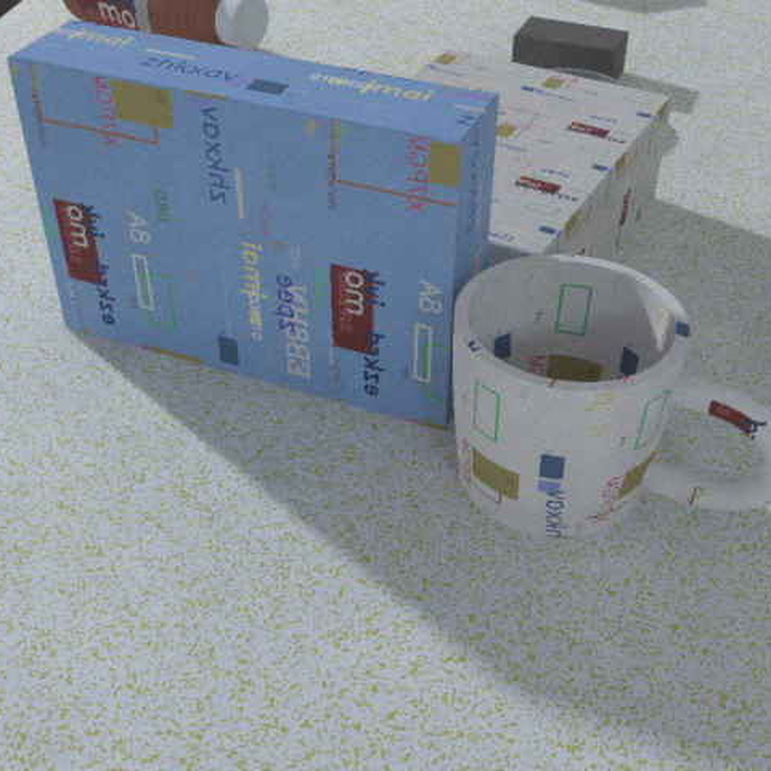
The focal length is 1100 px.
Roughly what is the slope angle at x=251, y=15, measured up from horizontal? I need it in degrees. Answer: 90 deg
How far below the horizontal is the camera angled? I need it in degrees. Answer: 39 deg
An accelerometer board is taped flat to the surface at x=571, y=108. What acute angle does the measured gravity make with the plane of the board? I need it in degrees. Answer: 90 deg
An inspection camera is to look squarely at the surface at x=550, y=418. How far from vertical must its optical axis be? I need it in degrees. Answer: 88 deg
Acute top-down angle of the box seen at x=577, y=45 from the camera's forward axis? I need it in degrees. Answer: 67 deg
